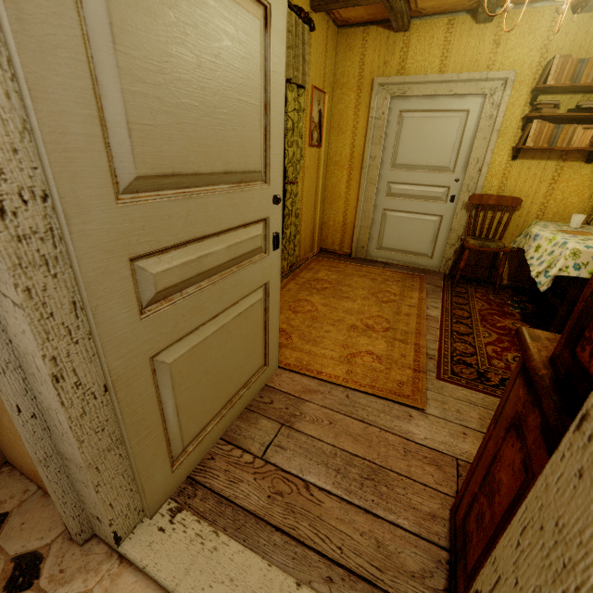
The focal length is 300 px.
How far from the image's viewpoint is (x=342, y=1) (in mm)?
2916

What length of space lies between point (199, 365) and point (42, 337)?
0.63 meters

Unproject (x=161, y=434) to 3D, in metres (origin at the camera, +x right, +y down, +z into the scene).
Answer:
(-0.54, 0.55, 1.18)

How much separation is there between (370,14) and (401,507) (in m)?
4.68

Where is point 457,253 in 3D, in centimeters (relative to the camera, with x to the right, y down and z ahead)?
(212, -57, 391)

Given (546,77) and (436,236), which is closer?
(546,77)

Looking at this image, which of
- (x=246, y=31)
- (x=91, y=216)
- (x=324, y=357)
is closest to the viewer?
(x=91, y=216)

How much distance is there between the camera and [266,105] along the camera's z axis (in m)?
1.35

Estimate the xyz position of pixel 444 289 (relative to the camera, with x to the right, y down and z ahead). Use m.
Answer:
(1.84, -0.09, 3.69)

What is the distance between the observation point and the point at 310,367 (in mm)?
2203

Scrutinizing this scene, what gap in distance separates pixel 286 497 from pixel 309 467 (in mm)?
187

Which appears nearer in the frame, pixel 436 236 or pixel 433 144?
pixel 433 144

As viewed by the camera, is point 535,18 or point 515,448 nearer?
point 515,448

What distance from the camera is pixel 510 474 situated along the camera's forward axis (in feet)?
2.78

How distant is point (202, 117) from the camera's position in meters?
1.01

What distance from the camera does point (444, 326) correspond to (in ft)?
9.36

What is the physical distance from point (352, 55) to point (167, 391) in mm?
4496

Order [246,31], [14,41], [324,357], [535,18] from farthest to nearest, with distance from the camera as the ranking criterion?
[535,18] → [324,357] → [246,31] → [14,41]

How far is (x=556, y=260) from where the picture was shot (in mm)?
2537

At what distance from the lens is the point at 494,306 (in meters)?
3.32

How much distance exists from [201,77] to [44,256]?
74 cm

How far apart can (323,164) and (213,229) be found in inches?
142

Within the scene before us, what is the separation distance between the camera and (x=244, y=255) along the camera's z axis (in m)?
1.44
